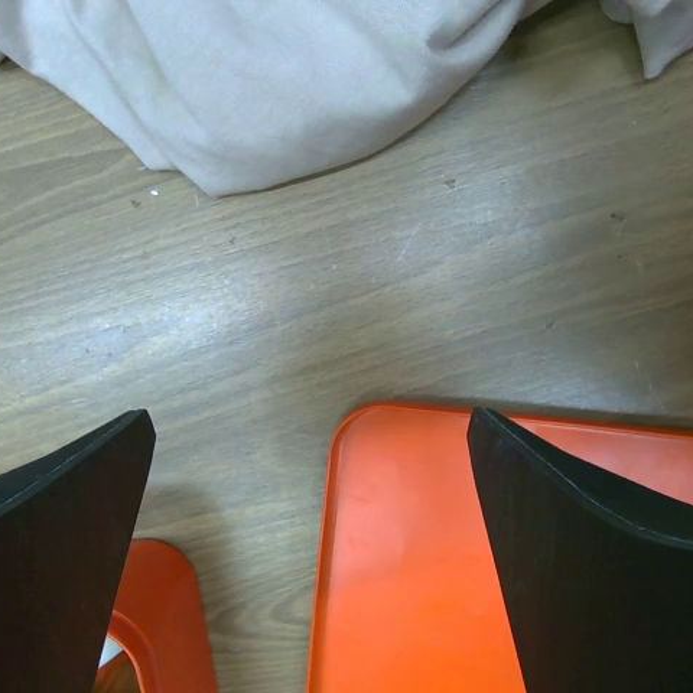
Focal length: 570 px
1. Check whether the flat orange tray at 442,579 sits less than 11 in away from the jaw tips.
Yes
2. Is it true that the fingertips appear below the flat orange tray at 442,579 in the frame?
No
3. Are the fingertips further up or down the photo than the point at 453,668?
Up
